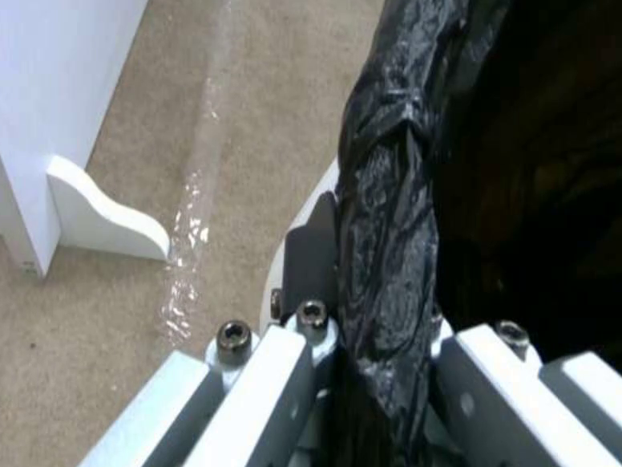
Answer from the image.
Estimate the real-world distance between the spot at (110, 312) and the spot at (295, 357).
0.489 meters

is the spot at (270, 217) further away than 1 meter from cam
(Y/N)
N

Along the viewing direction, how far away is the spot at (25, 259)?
0.456 meters

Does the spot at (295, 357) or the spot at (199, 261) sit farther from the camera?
the spot at (199, 261)

